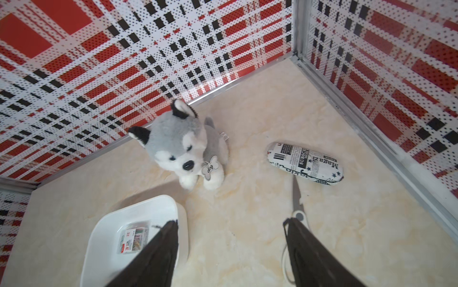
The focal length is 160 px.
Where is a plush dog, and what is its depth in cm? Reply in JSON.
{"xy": [185, 145], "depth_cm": 28.2}
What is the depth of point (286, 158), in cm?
36.9
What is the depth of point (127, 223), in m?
0.45
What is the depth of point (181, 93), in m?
0.63
